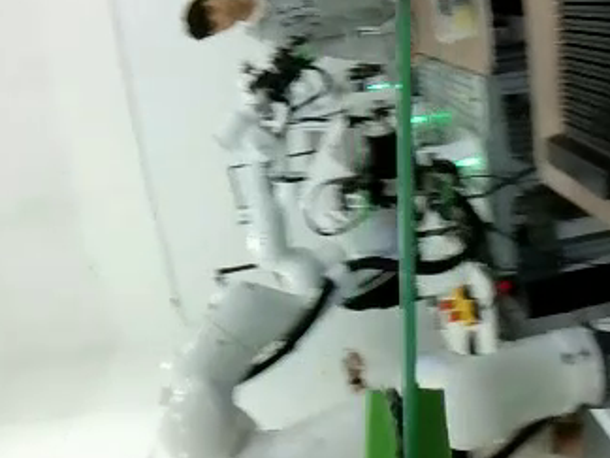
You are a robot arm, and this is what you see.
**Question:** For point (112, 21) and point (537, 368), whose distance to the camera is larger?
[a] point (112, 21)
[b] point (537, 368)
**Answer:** [a]

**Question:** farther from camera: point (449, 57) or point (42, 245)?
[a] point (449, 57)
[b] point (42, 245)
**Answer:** [b]

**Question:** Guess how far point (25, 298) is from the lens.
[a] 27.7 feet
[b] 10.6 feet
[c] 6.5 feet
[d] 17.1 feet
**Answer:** [d]

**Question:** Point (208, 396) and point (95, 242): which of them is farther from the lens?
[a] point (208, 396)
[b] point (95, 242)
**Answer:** [b]

